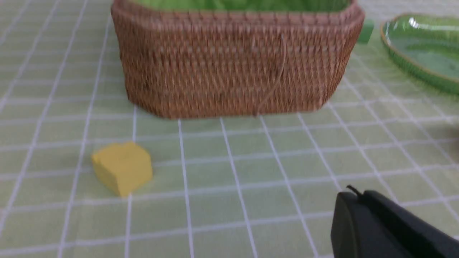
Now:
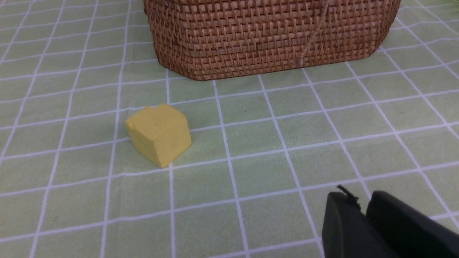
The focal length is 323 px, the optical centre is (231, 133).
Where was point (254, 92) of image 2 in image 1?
[215, 134]
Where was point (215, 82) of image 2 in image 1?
[180, 121]
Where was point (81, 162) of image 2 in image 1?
[42, 188]
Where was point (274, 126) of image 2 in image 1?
[230, 165]
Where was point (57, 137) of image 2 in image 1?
[20, 163]
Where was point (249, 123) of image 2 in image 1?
[207, 160]
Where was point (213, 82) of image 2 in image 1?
[179, 122]
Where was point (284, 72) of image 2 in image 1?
[244, 117]
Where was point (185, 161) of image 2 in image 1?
[144, 192]
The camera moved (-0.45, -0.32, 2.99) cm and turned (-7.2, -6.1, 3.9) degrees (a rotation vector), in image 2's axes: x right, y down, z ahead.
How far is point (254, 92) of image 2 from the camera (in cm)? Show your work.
Match in image 1: (215, 134)
Lens distortion: small
Without the rotation = (215, 134) rotated by (7.2, 6.1, -3.9) degrees = (248, 93)
Disparity in x = 248 − 254 = -6 px, too small to triangulate
Depth by eye ≈ 32.2 cm
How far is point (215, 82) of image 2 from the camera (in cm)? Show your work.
Match in image 1: (180, 121)
Lens distortion: small
Without the rotation = (180, 121) rotated by (7.2, 6.1, -3.9) degrees = (212, 83)
Disparity in x = 212 − 215 = -3 px, too small to triangulate
Depth by eye ≈ 33.5 cm
